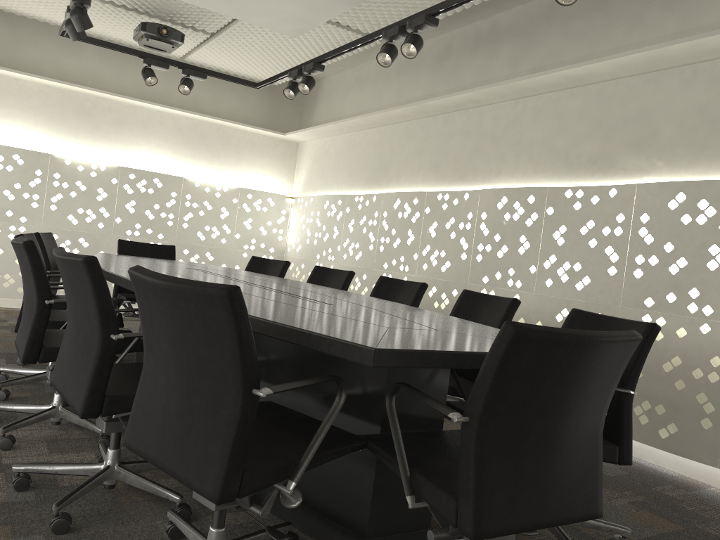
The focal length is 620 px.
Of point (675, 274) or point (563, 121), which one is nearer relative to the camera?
point (675, 274)

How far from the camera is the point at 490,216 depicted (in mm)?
4157

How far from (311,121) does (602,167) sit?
12.6 feet

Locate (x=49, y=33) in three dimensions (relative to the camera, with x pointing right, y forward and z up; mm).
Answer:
(-2772, 5569, 2113)

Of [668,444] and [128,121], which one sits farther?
[128,121]

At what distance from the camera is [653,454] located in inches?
123

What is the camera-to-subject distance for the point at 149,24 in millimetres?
4599

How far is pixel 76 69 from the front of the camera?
5708mm

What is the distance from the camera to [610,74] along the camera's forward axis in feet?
11.3

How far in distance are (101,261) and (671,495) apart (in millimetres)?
2855

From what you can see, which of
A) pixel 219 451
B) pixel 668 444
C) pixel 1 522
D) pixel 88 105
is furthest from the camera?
pixel 88 105

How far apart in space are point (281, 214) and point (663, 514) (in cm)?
502

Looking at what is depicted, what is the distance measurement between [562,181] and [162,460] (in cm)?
306

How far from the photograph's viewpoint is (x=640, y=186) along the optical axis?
3246 mm

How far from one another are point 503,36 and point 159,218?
11.8 ft

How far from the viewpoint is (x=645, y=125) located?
3.34 meters

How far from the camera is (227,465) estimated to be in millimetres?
1260

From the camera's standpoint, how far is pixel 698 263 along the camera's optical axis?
2.96 m

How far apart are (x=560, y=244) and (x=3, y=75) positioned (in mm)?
4860

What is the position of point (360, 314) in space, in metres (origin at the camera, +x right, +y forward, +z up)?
(0.00, 2.04, -0.15)

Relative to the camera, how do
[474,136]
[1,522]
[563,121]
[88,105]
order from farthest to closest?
[88,105], [474,136], [563,121], [1,522]

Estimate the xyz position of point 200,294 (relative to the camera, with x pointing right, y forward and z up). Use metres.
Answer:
(-0.32, 1.26, -0.05)

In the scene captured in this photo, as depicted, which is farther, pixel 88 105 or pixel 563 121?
pixel 88 105
